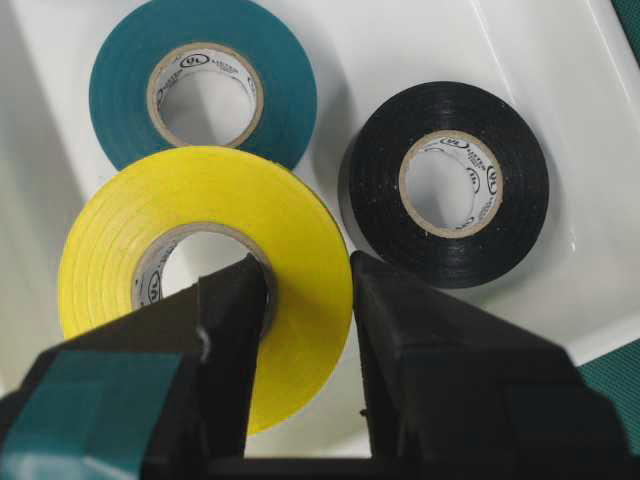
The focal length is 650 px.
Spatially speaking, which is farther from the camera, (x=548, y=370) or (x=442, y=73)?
(x=442, y=73)

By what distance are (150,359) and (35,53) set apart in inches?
7.04

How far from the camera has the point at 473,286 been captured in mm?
219

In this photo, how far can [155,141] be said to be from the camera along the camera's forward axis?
8.22 inches

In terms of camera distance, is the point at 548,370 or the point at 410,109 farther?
the point at 410,109

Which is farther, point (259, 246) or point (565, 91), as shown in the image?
point (565, 91)

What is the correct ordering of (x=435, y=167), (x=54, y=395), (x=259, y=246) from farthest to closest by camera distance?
(x=435, y=167), (x=259, y=246), (x=54, y=395)

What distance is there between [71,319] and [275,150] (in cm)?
9.5

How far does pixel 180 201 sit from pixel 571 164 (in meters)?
0.162

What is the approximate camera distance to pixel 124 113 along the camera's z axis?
0.209m

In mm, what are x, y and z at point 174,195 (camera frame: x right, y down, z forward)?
(-29, -11, 136)

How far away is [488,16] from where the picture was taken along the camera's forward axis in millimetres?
246

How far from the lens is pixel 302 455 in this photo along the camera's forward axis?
191mm

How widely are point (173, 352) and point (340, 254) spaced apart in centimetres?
5.6

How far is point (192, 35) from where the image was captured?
214 millimetres

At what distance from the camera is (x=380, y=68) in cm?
24.0

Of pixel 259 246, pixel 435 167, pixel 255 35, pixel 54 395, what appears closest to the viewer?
pixel 54 395

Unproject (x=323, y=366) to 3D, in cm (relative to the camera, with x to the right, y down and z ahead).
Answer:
(0.2, 2.5, 14.1)

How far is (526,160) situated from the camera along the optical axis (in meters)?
0.225

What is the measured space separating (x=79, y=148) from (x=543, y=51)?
16.8 cm

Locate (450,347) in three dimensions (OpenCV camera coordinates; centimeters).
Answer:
(1.9, 1.4, 9.1)

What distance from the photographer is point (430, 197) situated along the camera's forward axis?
235mm

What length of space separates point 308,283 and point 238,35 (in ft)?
0.370
